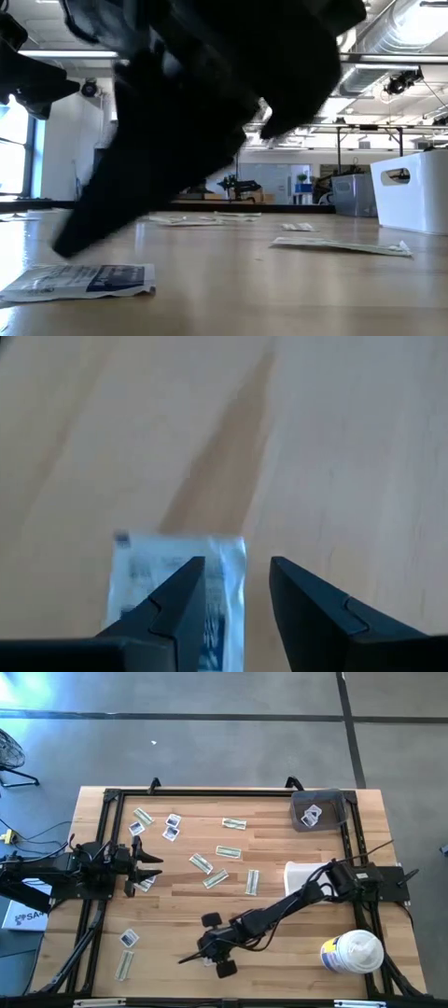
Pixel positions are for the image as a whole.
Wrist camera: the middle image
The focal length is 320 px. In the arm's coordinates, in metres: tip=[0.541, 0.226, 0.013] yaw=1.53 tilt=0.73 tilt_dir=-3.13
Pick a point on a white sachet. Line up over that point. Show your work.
White sachet: at (144, 569)
Going straight down, the gripper lands at: (241, 572)
Error right in the picture ≈ -0.035 m
Error up in the picture ≈ 0.002 m
Picture right, in the arm's axes = (cos(yaw), sin(yaw)) = (cos(1.53), sin(1.53)) = (0.041, 0.999)
Picture up, in the arm's axes = (-sin(yaw), cos(yaw)) = (-0.999, 0.041)
Move = error right × picture right + error up × picture up = -0.035 × (0.041, 0.999) + 0.002 × (-0.999, 0.041) = (-0.003, -0.035) m
Target = tip + move = (0.541, 0.226) + (-0.003, -0.035) = (0.538, 0.191) m
Distance to move = √((-0.003)² + (-0.035)²) = 0.035 m
Lined up before moving (within 0.02 m)? 0.035 ≥ 0.02, so no
